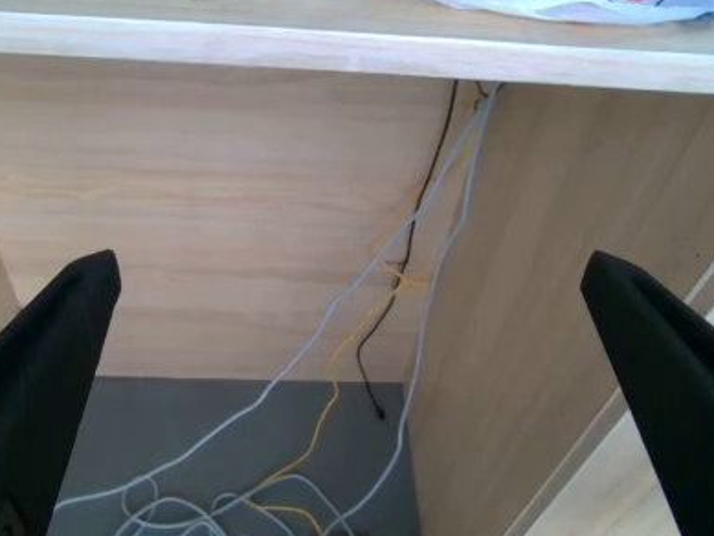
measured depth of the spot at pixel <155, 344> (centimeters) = 110.8
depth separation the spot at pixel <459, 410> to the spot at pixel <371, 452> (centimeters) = 24.5
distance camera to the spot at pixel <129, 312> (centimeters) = 104.9
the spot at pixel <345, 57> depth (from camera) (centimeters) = 26.5
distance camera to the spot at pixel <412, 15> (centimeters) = 27.7
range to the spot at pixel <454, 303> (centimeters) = 92.3
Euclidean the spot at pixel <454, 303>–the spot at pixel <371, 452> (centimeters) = 37.3
